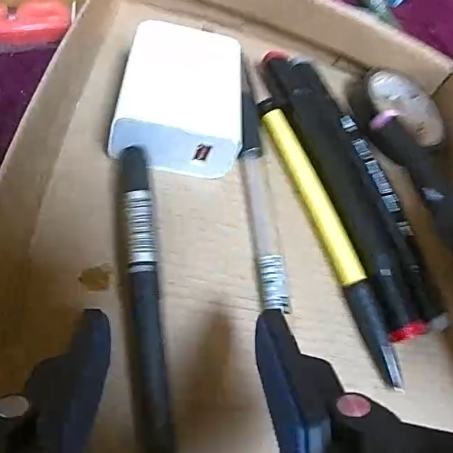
### Relative to the cardboard tray at <11, 323>, is steering to the left a move toward or away from it?
Toward.

### If you index the photo as a matrix with rows counted from the top, does the white charger block at <179, 98> sit in an earlier row than the black-grip pen at <147, 355>?
Yes.

